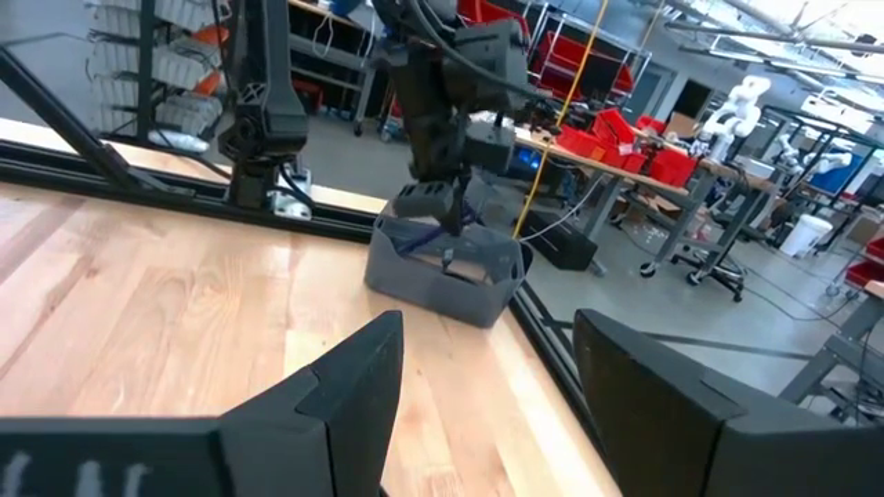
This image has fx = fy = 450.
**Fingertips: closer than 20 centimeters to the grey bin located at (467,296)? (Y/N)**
N

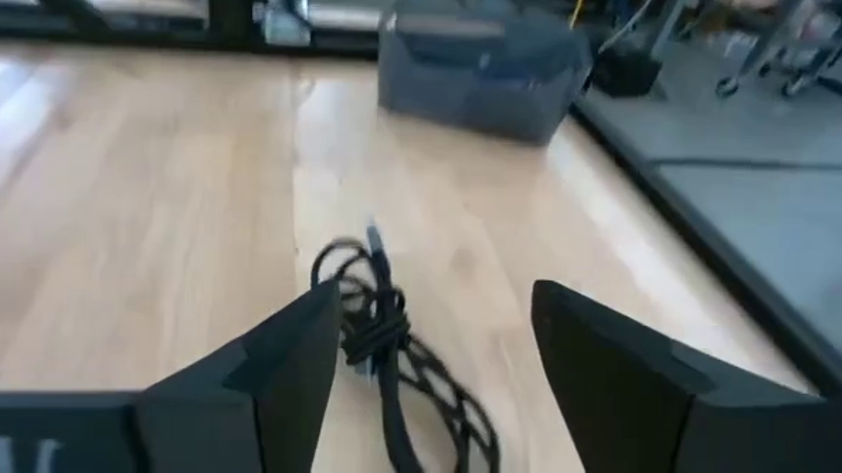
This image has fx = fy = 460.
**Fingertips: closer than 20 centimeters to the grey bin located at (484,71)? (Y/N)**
N

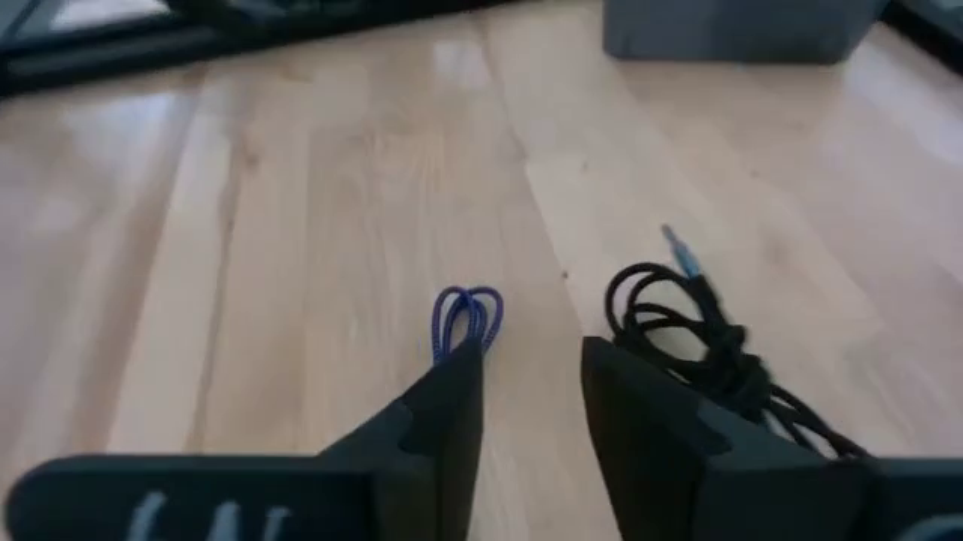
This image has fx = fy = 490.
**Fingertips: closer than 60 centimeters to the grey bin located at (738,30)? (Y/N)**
Y

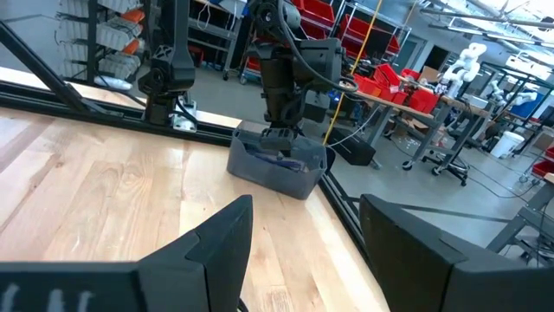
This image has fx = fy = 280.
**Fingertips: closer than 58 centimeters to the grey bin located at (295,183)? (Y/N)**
Y

